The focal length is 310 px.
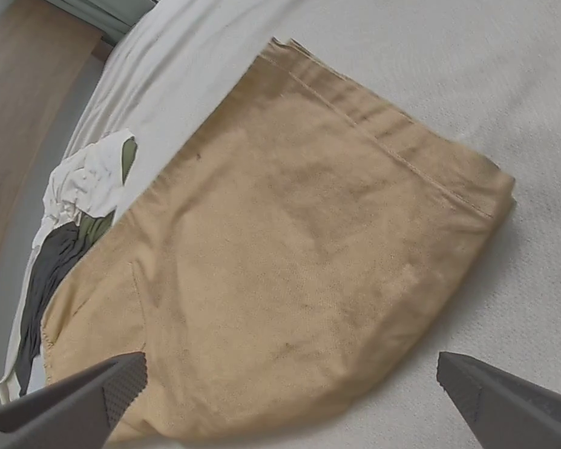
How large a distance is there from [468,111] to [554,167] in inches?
2.16

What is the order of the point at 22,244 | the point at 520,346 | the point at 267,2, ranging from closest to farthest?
the point at 520,346, the point at 267,2, the point at 22,244

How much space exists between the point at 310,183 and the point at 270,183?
0.036 m

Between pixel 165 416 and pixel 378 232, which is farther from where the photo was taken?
pixel 165 416

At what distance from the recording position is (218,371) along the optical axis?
0.581 feet

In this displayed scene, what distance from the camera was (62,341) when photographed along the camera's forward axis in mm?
313

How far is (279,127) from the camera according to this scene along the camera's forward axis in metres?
0.239

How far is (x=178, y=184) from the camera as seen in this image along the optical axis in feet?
0.987

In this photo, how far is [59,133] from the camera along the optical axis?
96.1cm

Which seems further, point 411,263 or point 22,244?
point 22,244

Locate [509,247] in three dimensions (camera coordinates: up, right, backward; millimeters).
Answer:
(-11, 99, -117)

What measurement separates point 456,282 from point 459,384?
5.0 centimetres

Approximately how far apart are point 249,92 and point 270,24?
119 millimetres

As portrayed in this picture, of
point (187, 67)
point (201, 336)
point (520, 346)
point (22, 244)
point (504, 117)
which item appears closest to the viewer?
point (520, 346)

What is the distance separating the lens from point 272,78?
0.833 feet

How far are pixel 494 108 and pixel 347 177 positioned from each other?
3.54 inches

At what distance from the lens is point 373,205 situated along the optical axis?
0.161 meters

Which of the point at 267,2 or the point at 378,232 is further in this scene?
the point at 267,2

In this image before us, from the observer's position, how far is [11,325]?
2.422 ft

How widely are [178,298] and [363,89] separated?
0.202 meters

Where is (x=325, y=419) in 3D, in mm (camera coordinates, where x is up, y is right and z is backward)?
(-102, 22, -148)

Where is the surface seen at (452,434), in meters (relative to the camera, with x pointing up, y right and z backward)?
(-0.091, 0.072, -0.109)

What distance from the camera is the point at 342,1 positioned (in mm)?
247
